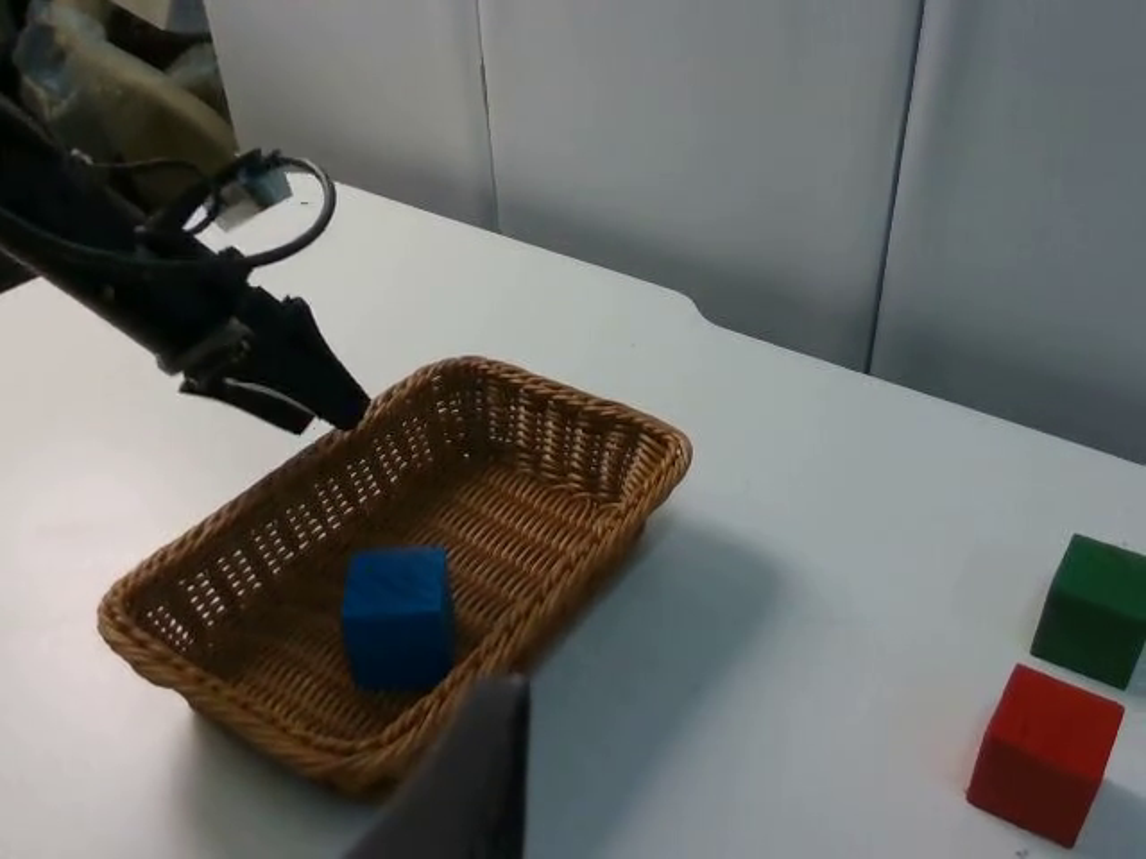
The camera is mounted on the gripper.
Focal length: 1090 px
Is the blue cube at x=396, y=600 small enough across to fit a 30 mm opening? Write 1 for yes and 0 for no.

0

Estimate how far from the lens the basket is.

approx. 716 mm

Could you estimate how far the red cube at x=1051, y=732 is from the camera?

approx. 483 mm

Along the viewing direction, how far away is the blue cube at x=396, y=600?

approx. 534 mm

